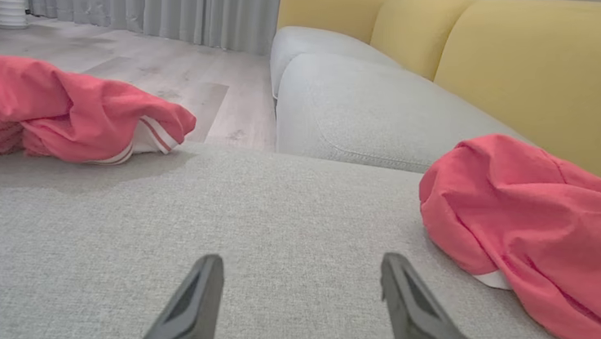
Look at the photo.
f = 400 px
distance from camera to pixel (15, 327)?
The depth is 0.185 m.
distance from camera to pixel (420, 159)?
The depth is 0.683 m.
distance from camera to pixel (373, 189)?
The depth is 0.406 m.
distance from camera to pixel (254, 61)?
The depth is 3.354 m.
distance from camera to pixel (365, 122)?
The depth is 0.766 m.
